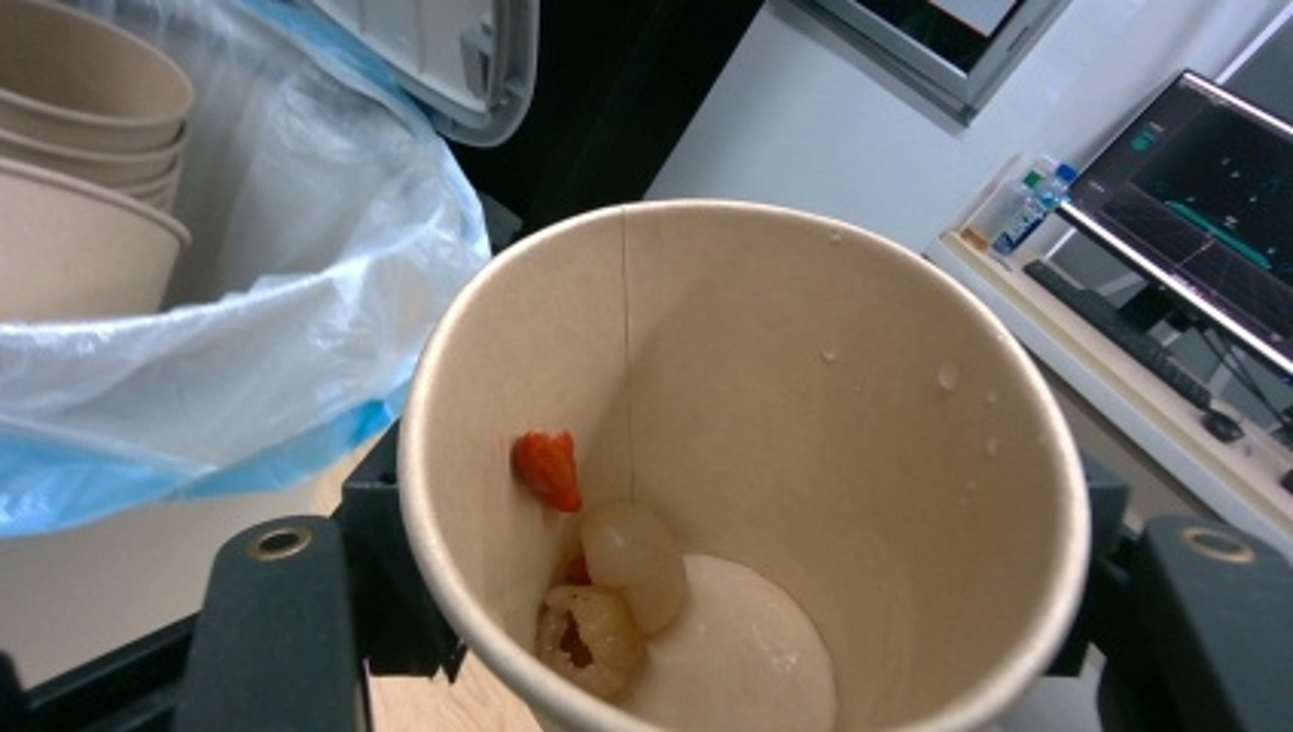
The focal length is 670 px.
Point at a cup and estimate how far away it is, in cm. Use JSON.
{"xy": [763, 459], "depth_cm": 13.4}
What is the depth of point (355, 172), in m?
0.282
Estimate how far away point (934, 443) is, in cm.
9.1
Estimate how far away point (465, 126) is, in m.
0.265
